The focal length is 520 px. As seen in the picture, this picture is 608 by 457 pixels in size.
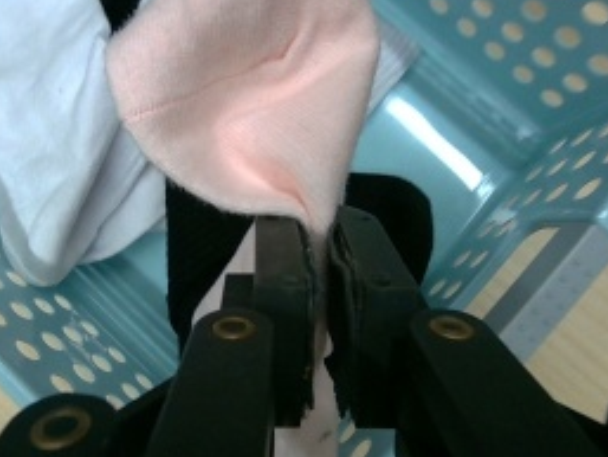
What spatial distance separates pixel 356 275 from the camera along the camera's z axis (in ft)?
0.272

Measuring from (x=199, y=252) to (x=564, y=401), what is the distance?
0.544ft

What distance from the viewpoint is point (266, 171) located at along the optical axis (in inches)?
4.13

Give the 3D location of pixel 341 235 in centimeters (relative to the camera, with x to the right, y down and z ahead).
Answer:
(0.7, 0.1, 9.8)

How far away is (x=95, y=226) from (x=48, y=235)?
0.076ft

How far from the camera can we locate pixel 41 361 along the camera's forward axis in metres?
0.152

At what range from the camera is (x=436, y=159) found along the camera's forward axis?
231 mm

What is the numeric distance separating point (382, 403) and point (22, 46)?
21.4 cm

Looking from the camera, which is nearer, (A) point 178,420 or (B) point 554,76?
(A) point 178,420

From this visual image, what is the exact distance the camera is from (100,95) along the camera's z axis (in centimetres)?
18.3

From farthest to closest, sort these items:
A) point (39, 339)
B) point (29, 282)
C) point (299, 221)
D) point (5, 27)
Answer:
point (5, 27), point (29, 282), point (39, 339), point (299, 221)

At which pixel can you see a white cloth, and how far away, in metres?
(31, 110), 0.197 metres

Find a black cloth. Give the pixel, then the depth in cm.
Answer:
(197,245), 19.6 cm

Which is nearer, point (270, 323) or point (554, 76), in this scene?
point (270, 323)

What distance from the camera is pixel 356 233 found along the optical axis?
0.096 m

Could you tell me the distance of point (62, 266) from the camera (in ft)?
0.616

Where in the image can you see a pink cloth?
(247, 84)

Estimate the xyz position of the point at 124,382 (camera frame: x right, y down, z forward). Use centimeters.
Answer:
(-6.5, 5.6, 18.3)

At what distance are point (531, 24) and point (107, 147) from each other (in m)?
0.163

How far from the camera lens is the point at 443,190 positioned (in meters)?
0.230

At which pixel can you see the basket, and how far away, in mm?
[583,110], 204 mm
